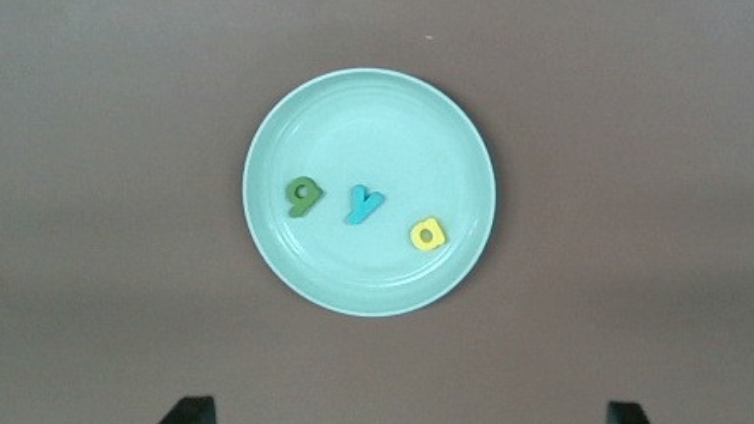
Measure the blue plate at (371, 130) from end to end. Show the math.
Physical span ≈ 19.8 cm
Endpoints: (243, 192), (494, 192)
Apparent span = 494 − 243 = 251 px
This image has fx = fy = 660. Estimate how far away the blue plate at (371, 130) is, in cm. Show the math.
Distance = focal length × physical span / apparent span = 660 × 19.8 / 251 = 52.1 cm
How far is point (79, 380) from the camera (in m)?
0.58
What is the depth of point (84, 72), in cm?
53.3
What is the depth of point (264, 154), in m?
0.52
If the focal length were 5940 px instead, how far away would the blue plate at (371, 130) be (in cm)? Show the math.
Distance = focal length × physical span / apparent span = 5940 × 19.8 / 251 = 468.6 cm
